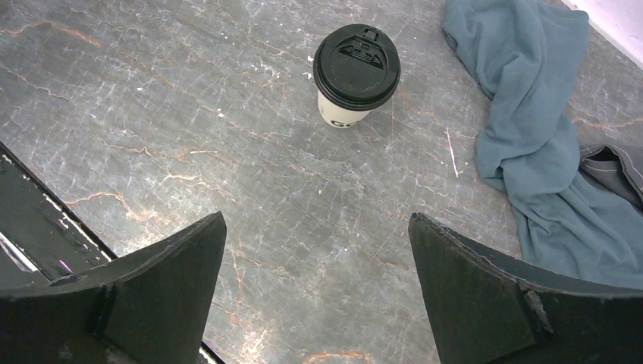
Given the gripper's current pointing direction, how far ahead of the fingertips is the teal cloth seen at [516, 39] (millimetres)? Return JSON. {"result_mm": 326}
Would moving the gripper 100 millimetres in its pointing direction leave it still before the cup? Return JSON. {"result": true}
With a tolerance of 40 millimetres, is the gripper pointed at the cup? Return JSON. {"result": false}
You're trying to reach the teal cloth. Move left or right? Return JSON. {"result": "right"}
